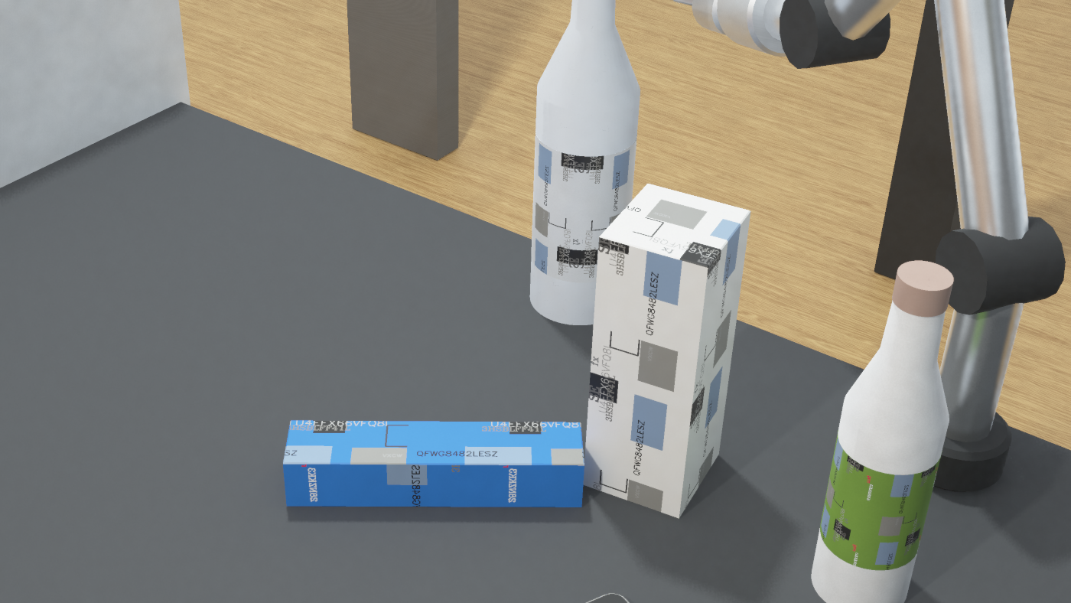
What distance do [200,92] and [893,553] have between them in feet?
7.649

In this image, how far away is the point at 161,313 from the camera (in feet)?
3.737

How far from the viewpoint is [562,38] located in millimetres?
1047

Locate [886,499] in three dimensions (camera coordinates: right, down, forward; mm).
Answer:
(202, 114, 840)

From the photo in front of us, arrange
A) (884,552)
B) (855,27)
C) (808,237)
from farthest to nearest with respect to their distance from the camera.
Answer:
(808,237) → (855,27) → (884,552)

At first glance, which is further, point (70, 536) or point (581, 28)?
point (581, 28)

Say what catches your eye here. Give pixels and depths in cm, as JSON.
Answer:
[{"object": "bottle", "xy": [887, 451], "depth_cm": 82.2}]

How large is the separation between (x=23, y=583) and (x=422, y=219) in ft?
1.629

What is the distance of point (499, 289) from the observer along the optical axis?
46.52 inches

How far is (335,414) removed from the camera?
3.418 ft

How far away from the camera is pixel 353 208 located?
128.1 centimetres

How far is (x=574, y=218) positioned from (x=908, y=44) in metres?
2.364

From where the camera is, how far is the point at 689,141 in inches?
111.53

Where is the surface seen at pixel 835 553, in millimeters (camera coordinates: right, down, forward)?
(181, 152, 880)

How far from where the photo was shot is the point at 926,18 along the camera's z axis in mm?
2198

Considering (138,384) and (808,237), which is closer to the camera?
(138,384)

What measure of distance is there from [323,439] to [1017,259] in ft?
1.496

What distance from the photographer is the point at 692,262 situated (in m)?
0.855
